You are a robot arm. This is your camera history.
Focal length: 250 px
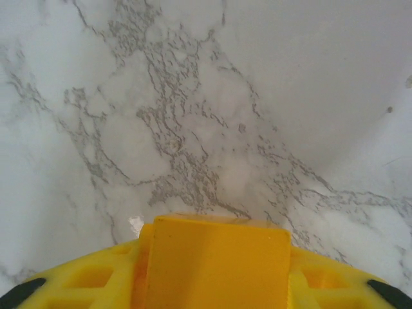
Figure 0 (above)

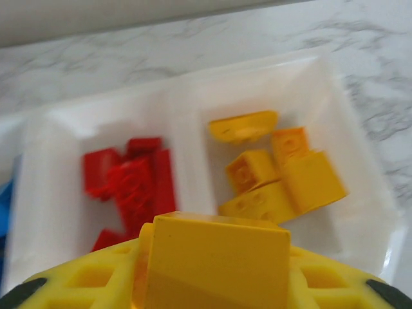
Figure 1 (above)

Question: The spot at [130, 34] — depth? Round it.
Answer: 34 cm.

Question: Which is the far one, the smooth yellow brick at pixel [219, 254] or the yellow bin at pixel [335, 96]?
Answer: The yellow bin.

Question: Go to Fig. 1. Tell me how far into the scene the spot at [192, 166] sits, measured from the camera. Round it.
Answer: 18 cm.

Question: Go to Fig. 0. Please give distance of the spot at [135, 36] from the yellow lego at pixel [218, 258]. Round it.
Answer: 11 cm.

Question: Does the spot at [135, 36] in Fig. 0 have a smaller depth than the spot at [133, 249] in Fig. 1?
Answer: No.

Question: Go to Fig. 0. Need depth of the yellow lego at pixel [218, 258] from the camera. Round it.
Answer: 7 cm.

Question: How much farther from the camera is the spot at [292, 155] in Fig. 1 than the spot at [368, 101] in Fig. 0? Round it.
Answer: 13 cm.

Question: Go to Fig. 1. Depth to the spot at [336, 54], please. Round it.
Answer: 28 cm.

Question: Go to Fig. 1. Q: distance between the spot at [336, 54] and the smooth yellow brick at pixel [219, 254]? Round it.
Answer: 30 cm.

